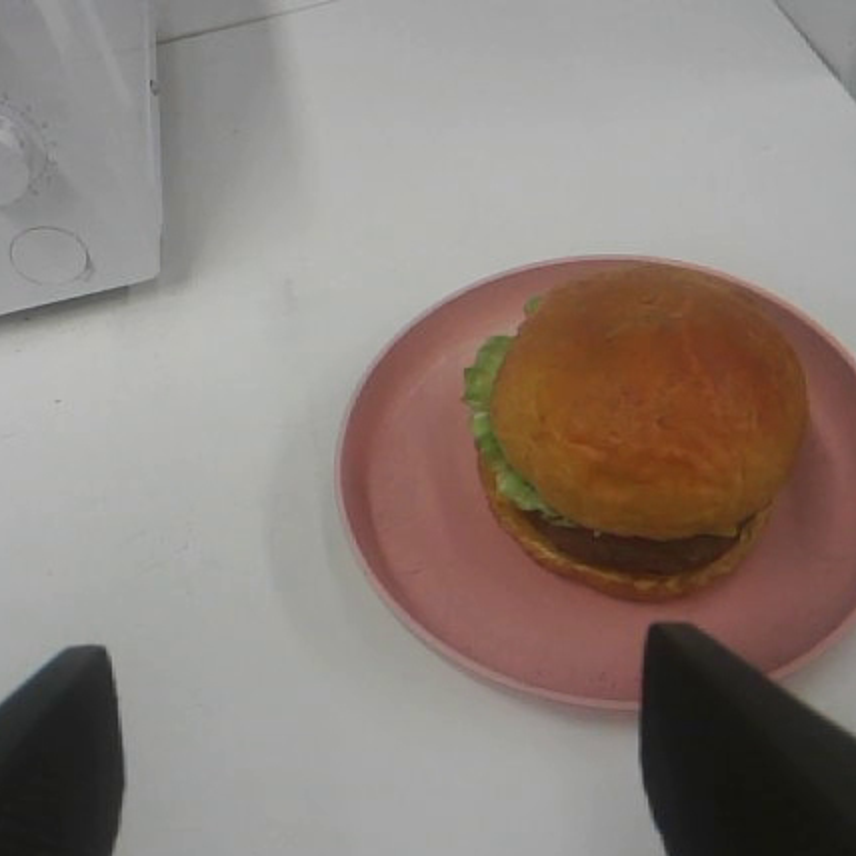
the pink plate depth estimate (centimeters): 40.5
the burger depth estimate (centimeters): 31.0
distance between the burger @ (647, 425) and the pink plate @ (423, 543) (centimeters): 12.3
